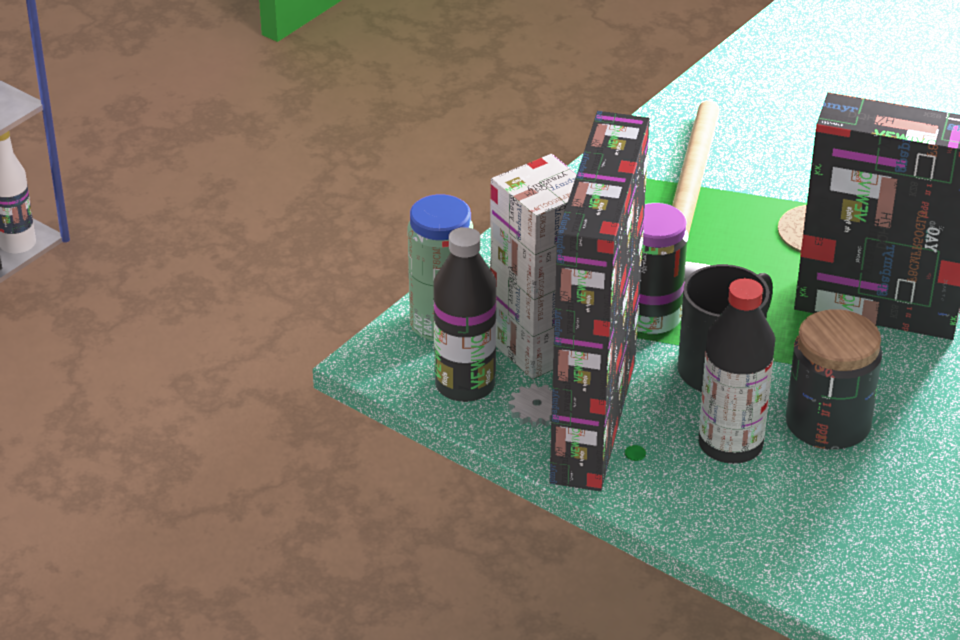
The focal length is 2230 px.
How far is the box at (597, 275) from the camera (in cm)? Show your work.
Physical size ≈ 35.3 cm
Edges: (584, 488), (607, 112)
Size in the image = sqrt((607 - 584)^2 + (488 - 112)^2) = 377 px
Depth = focal length * physical size / size in the image = 2230 * 35.3 / 377 = 208.8 cm
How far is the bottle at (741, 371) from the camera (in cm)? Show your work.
Physical size ≈ 6.3 cm
Edges: (704, 368), (771, 374)
Size in the image = sqrt((771 - 704)^2 + (374 - 368)^2) = 67 px
Depth = focal length * physical size / size in the image = 2230 * 6.3 / 67 = 209.7 cm
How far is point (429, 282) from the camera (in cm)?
221.3
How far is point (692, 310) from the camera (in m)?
2.157
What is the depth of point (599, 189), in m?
1.966
